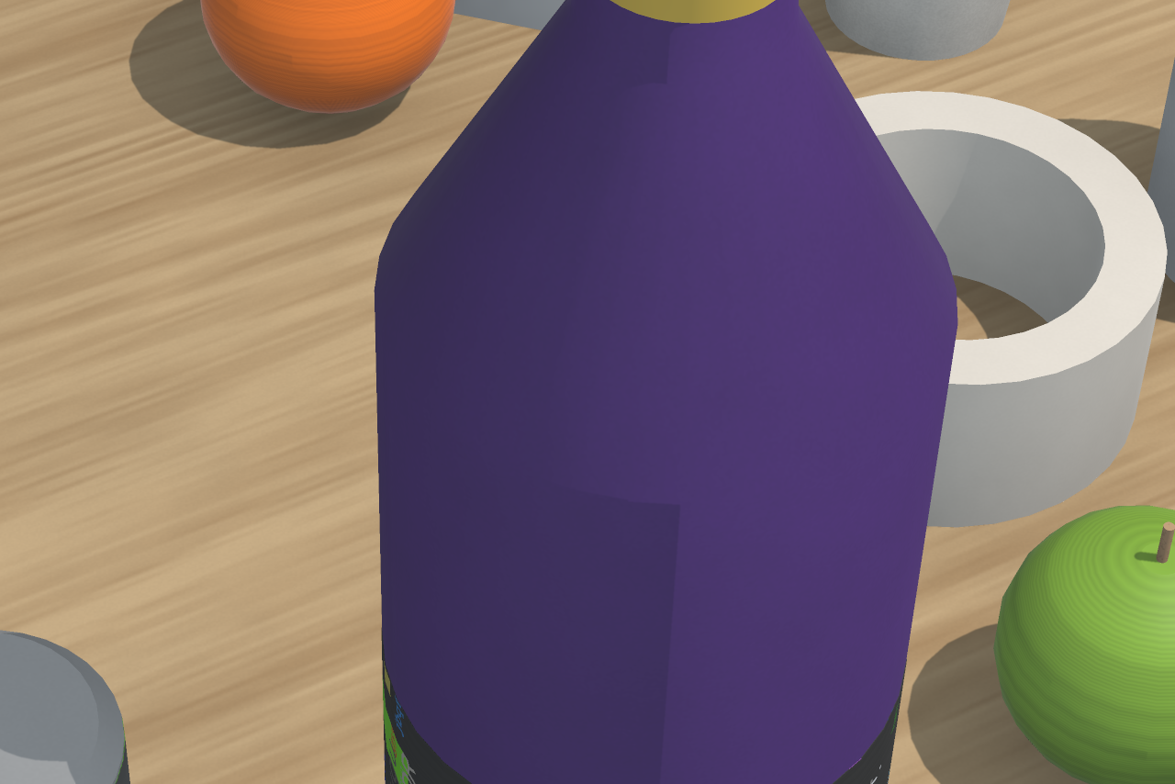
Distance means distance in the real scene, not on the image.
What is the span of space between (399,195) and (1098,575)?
24.7cm

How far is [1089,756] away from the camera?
686 millimetres

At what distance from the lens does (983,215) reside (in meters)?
0.816

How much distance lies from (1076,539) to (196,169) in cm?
27.9

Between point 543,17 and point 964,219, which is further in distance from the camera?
point 543,17

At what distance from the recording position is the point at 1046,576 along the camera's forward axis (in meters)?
0.691

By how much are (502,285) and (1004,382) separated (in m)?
0.303

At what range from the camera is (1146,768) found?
2.242ft

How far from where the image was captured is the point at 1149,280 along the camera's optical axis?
0.762 meters

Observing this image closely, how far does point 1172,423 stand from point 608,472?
14.67 inches

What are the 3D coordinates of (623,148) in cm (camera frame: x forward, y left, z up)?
(43.9, -0.5, 3.3)

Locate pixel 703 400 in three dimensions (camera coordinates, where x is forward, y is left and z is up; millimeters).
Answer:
(449, -16, -1)

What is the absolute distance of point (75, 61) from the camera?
88.4cm

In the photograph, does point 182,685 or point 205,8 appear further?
point 205,8

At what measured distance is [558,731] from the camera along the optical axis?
493 millimetres

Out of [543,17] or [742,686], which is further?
[543,17]

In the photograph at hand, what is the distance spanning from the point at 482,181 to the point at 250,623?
0.991 feet

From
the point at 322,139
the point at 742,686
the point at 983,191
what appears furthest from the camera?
the point at 322,139

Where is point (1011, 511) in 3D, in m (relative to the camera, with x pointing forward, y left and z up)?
(0.769, -0.102, -0.029)

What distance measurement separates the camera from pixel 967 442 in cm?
74.9

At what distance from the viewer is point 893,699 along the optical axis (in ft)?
1.723

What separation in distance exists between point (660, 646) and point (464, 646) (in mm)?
34

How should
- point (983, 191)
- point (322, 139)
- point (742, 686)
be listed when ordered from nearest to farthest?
point (742, 686), point (983, 191), point (322, 139)
